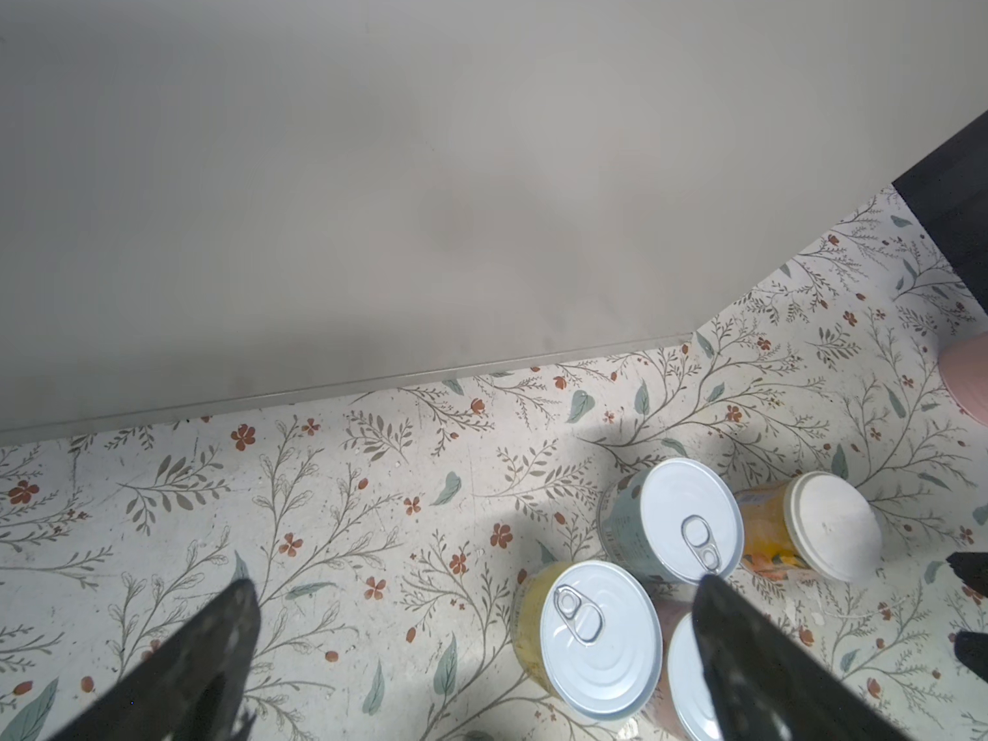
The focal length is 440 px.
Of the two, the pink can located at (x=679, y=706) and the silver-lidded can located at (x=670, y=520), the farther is the silver-lidded can.
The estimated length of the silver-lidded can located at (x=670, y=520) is 3.8 inches.
